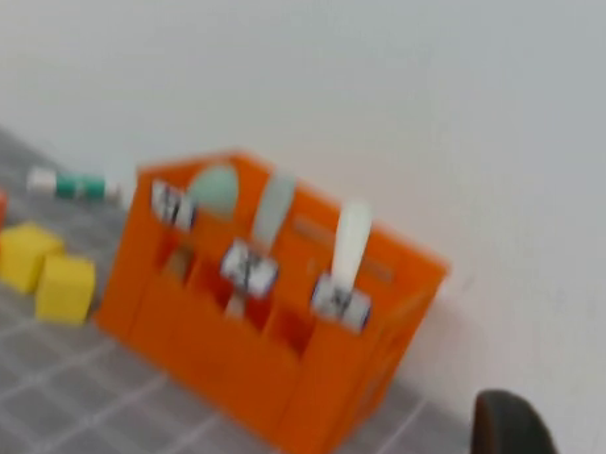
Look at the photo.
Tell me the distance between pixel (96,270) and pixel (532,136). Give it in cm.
They're about 33.8 cm apart.
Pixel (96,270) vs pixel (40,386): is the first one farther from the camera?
Yep
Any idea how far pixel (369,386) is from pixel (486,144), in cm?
approx 20.1 cm
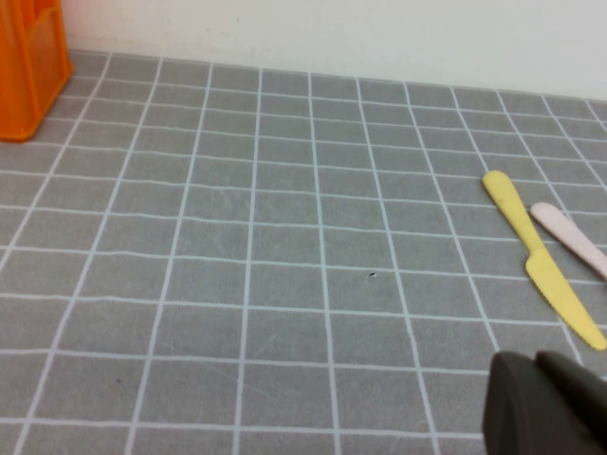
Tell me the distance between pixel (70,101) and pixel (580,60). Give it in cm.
They're about 47.5 cm apart.
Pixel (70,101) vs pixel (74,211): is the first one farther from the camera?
Yep
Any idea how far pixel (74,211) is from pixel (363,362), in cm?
approx 21.6 cm
